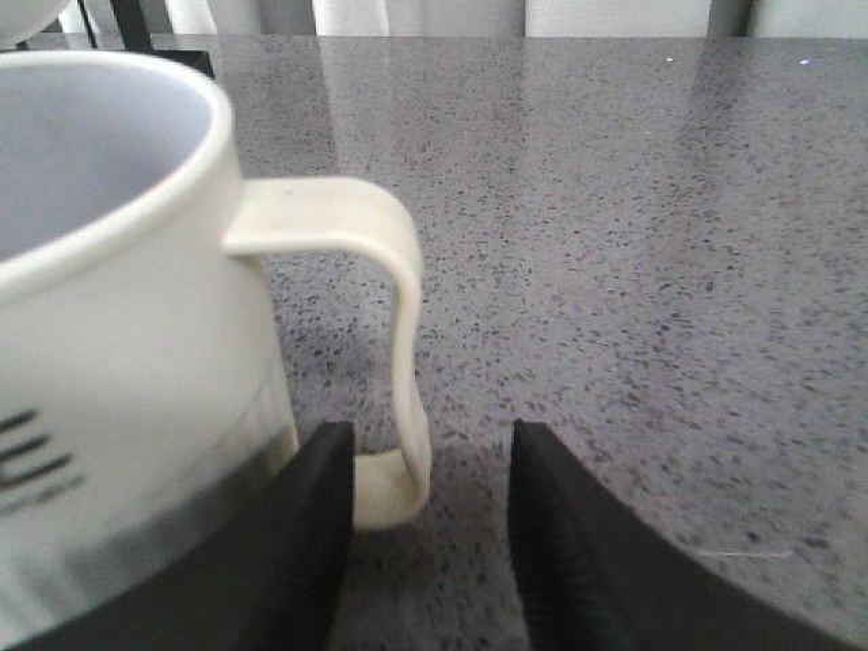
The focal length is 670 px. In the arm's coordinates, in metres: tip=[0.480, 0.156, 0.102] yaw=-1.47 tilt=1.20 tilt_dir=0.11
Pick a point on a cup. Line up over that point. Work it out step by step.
Cup: at (145, 414)
Where the gripper would land: (453, 596)
Error right in the picture ≈ -0.039 m
Error up in the picture ≈ -0.008 m (measured in the arm's xy plane; from this camera angle, the point appears above the landing spot)
Picture right, in the arm's axes = (cos(yaw), sin(yaw)) = (cos(-1.47), sin(-1.47)) = (0.101, -0.995)
Picture up, in the arm's axes = (-sin(yaw), cos(yaw)) = (0.995, 0.101)
Move = error right × picture right + error up × picture up = -0.039 × (0.101, -0.995) + (-0.008) × (0.995, 0.101) = (-0.012, 0.038) m
New position = tip + move = (0.480, 0.156) + (-0.012, 0.038) = (0.468, 0.194) m
Length of the move = √((-0.012)² + 0.038²) = 0.040 m
Lined up before the move (within 0.02 m)? 0.040 ≥ 0.02, so no
